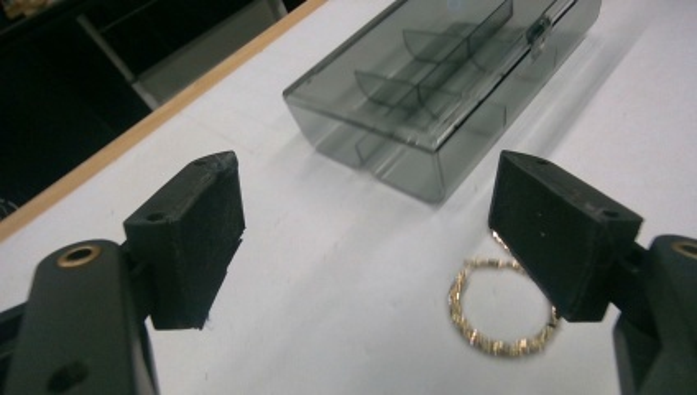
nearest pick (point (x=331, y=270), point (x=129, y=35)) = point (x=331, y=270)
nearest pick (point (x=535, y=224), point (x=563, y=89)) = point (x=535, y=224)
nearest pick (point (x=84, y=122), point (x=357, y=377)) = point (x=357, y=377)
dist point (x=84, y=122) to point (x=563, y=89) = 1.636 metres
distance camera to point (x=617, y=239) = 0.073 metres
